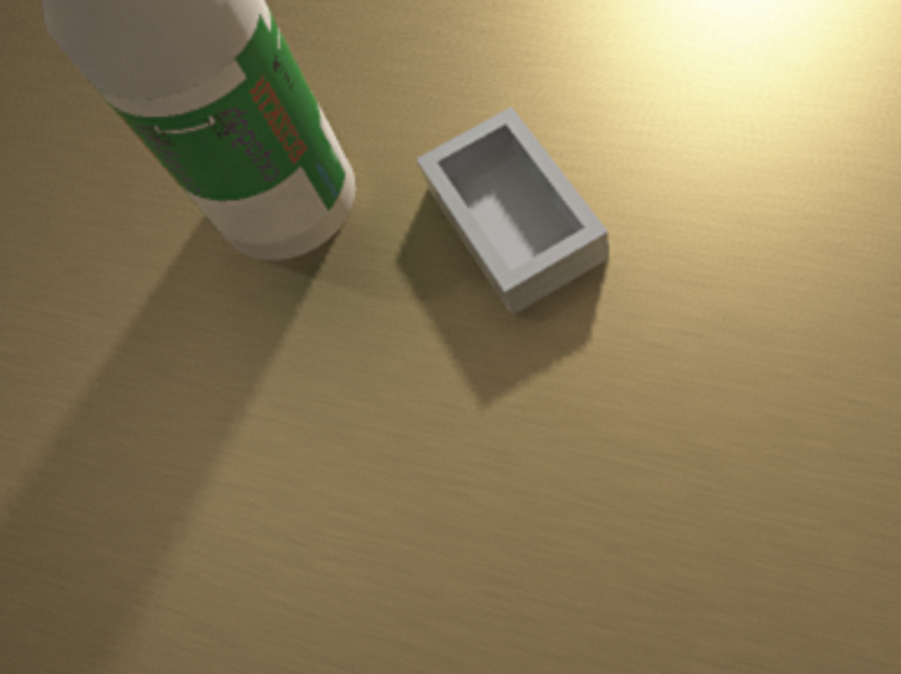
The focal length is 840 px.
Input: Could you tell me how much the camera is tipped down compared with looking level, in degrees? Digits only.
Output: 64
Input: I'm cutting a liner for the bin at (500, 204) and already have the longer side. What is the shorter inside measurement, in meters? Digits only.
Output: 0.035
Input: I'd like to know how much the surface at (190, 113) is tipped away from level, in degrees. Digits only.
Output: 90
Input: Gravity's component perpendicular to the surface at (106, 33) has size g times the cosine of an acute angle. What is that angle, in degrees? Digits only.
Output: 62
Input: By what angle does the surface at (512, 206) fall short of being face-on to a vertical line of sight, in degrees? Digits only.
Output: 0
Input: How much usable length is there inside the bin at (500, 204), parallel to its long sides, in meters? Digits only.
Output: 0.064
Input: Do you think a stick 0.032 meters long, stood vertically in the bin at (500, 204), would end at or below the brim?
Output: no
